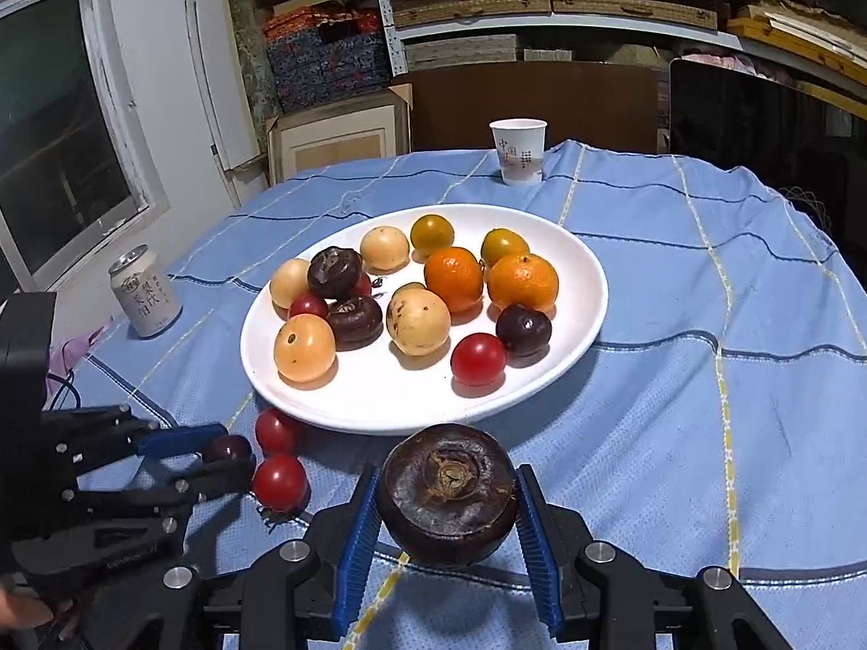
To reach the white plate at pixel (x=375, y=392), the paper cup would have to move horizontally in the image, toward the left.
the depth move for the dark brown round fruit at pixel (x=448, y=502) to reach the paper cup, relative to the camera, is farther
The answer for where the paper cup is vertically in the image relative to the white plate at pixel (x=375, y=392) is up.
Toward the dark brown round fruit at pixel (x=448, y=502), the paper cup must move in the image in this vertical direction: down.
